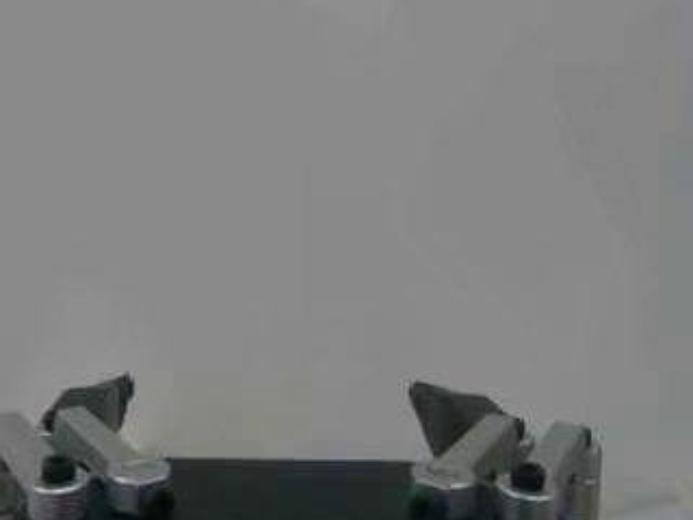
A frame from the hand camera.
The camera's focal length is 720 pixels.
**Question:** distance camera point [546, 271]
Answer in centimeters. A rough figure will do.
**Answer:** 70 cm

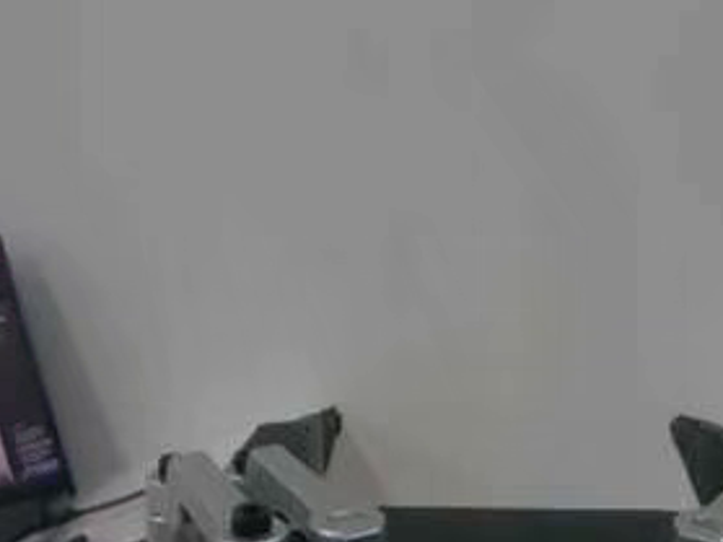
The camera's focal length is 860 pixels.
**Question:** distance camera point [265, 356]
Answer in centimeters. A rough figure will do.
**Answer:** 82 cm

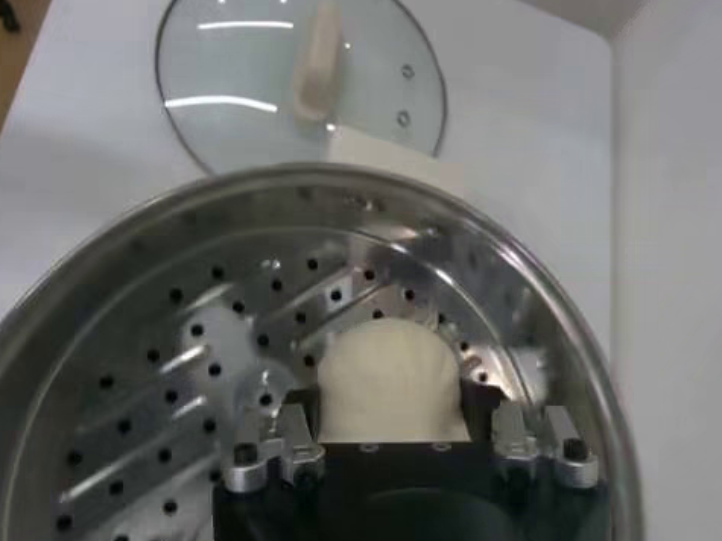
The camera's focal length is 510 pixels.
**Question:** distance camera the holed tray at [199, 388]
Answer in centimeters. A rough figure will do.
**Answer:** 25 cm

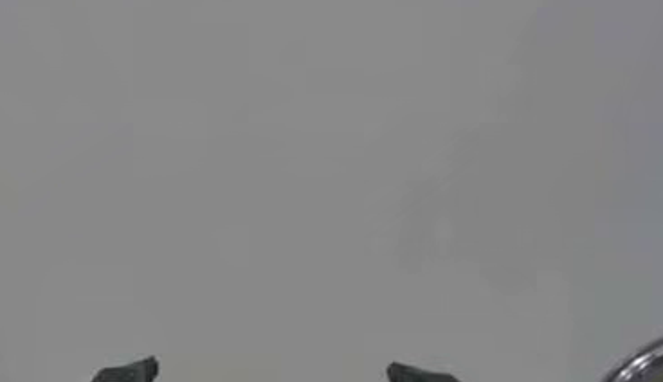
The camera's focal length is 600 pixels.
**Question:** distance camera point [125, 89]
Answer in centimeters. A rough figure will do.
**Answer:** 72 cm

